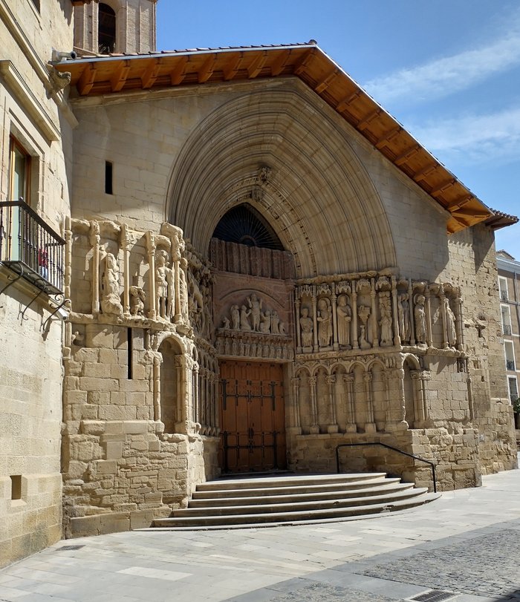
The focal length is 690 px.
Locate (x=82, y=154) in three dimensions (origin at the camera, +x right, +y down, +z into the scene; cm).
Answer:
(-283, -234, 1105)

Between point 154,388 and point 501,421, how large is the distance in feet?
36.2

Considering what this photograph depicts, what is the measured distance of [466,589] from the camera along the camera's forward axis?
604 cm

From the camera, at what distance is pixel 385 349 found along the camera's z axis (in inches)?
564

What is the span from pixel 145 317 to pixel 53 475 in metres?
2.82

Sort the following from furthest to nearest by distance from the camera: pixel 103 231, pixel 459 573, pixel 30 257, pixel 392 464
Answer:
pixel 392 464 → pixel 103 231 → pixel 30 257 → pixel 459 573

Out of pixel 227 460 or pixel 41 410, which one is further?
pixel 227 460

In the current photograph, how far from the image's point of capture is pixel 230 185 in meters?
14.6

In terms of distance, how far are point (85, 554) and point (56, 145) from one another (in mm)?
5653

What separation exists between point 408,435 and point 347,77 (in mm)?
7211

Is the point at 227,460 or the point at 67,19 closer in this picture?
the point at 67,19

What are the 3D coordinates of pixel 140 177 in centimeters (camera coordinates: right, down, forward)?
(-198, -206, 1152)

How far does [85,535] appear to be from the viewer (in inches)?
384

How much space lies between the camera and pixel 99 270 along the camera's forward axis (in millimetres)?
10742

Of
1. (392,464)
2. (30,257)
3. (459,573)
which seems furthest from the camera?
(392,464)

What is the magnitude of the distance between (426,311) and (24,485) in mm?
9399

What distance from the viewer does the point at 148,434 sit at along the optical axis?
10633 millimetres

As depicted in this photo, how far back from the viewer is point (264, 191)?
15.5 meters

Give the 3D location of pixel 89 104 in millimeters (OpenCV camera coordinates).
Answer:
(-2755, -3181, 11203)

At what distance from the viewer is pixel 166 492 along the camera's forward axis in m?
10.6

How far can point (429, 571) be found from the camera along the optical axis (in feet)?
22.2

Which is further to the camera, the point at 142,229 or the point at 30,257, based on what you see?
the point at 142,229

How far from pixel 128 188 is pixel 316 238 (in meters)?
5.39
